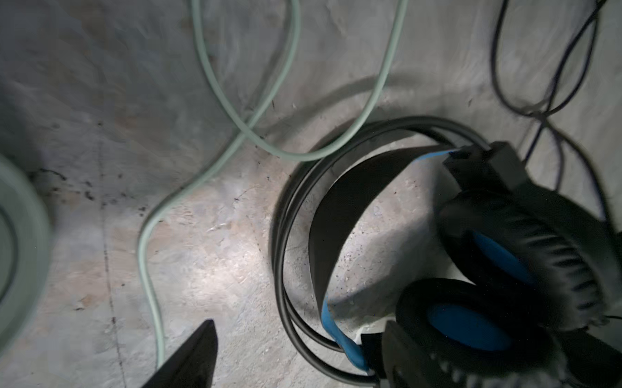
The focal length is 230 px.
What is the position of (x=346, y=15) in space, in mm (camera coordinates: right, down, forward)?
(21, -103, 147)

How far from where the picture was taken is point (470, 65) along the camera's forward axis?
190 mm

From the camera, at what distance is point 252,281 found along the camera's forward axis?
6.70 inches

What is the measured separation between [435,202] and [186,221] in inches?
7.94

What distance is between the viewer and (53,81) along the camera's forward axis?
0.348ft

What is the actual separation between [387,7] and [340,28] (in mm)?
36

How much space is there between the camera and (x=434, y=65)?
0.18 meters

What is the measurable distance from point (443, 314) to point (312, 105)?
0.620ft

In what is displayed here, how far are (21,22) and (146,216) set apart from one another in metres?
0.10

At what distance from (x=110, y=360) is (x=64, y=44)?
0.18 meters

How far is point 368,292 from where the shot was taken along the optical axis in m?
0.21

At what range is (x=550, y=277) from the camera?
14.2 cm

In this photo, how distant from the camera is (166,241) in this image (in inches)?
5.59

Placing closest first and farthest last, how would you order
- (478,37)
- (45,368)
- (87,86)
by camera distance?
(87,86)
(45,368)
(478,37)

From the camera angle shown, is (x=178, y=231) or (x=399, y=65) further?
(x=399, y=65)

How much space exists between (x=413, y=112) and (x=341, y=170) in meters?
0.07

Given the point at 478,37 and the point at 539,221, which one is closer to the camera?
the point at 539,221

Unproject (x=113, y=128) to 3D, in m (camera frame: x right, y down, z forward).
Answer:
(-0.105, -0.032, 0.119)

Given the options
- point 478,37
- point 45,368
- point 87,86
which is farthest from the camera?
point 478,37

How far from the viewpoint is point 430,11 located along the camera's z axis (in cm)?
16.7

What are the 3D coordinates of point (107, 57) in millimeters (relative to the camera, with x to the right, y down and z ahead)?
(-101, -63, 111)

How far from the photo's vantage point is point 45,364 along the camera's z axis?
13.4 centimetres

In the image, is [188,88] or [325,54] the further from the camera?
[325,54]
